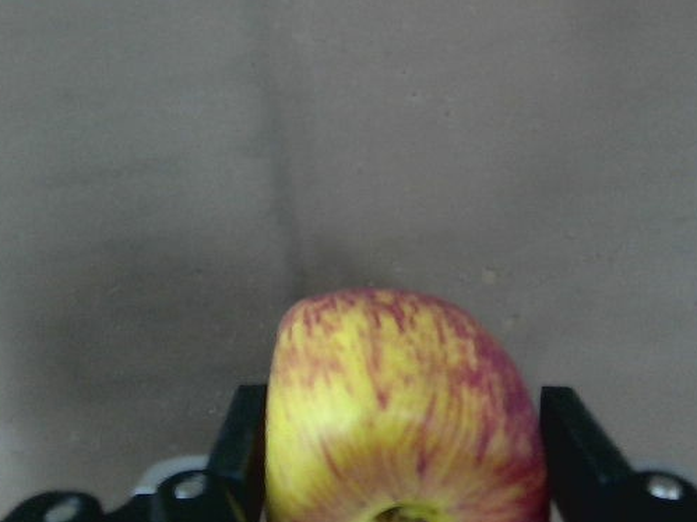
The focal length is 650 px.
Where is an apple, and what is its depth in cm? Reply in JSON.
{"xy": [402, 438], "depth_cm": 11.5}
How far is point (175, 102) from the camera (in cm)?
16.1
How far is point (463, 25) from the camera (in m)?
0.159
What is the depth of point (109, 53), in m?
0.160
